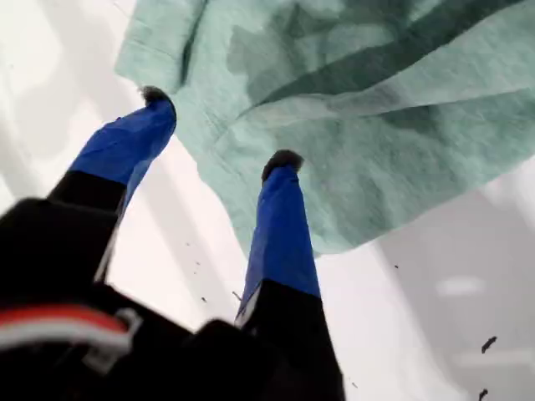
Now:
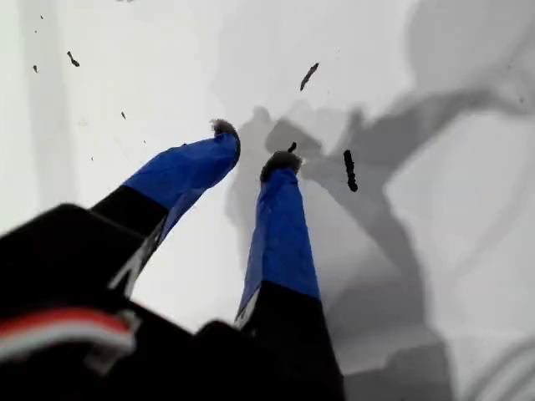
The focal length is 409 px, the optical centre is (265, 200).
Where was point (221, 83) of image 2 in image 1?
[394, 314]
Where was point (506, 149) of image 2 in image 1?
out of view
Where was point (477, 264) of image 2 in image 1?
out of view
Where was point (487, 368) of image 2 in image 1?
out of view
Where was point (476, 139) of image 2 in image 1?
out of view
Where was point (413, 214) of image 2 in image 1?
out of view
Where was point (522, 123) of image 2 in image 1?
out of view
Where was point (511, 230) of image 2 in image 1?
out of view
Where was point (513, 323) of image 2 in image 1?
out of view
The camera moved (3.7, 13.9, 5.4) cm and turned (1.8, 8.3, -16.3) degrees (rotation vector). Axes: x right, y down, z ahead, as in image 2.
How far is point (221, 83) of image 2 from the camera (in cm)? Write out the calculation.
Match in image 1: (394, 314)
Lens distortion: small
Without the rotation = (394, 314) rotated by (-1.8, -8.3, 16.3) degrees = (295, 347)
Parallax in y = 347 - 83 = 264 px
Pixels from centre = 347 - 200 = 147 px
Depth = (focal length * move down - pixels from centre * move ahead) / parallax = (409 * 13.9 - 147 * 5.4) / 264 = (5685.1 - 793.8) / 264 = 4891.3 / 264 = 18.5 cm
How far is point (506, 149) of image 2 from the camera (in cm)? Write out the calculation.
Match in image 1: out of view, so can't triangulate
Depth: about 14.1 cm
